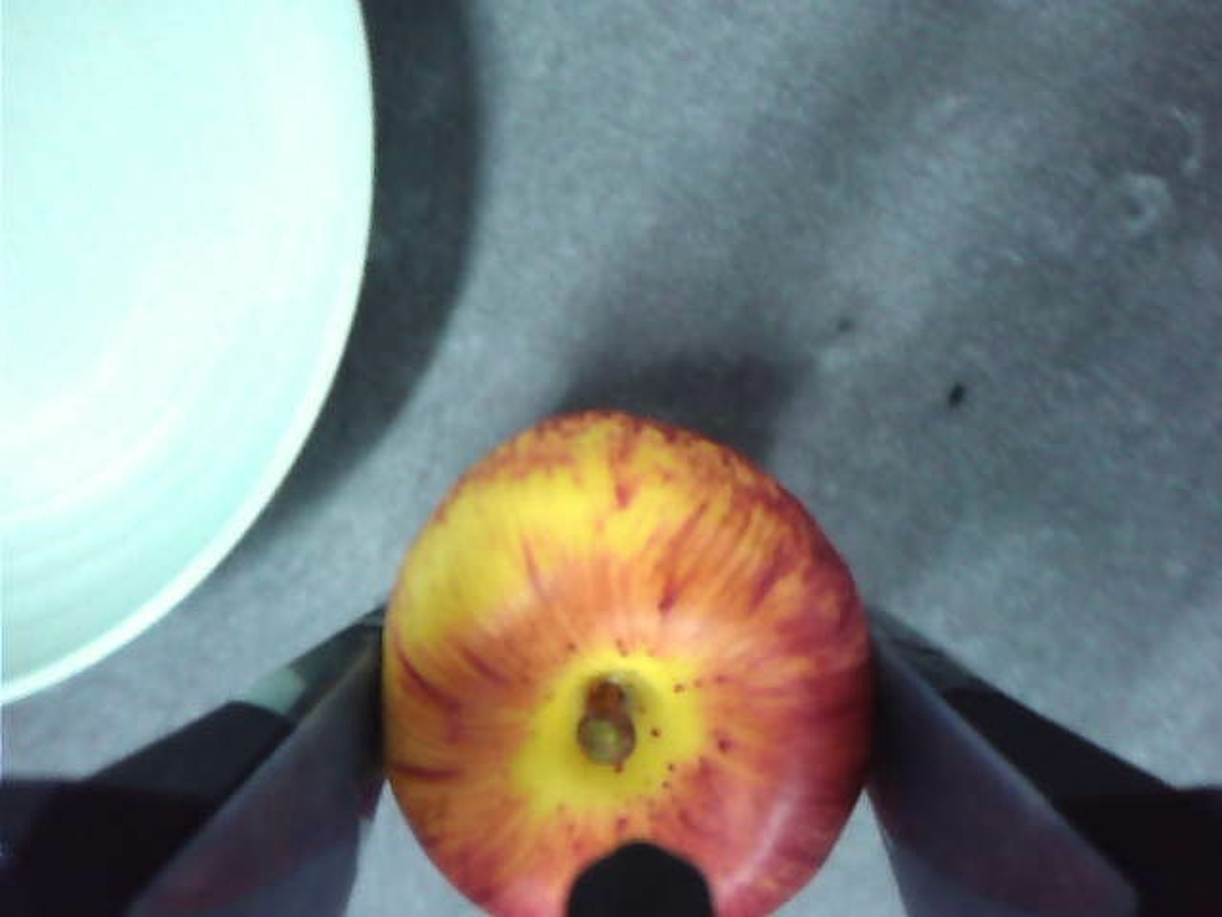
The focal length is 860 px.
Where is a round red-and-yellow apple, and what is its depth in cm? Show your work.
Position in the image: (625, 650)
Endpoints: (384, 664), (869, 664)
Span in pixels = 869 − 384 = 485 px
Actual span ≈ 6.0 cm
Depth = focal length × actual span ÷ span in pixels = 860 × 6.0 ÷ 485 = 10.6 cm
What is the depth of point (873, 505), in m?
0.164
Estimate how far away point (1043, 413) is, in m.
0.161
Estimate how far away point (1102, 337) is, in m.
0.159
